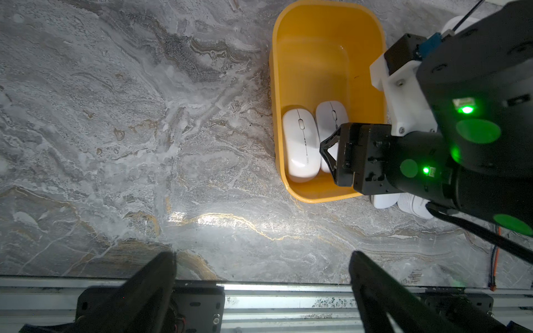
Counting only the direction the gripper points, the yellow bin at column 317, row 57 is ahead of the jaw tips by 0.28 m.
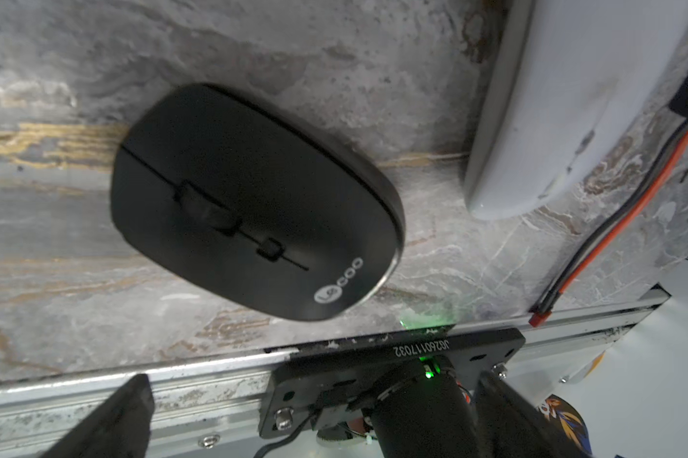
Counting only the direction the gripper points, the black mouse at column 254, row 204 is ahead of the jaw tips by 0.02 m.
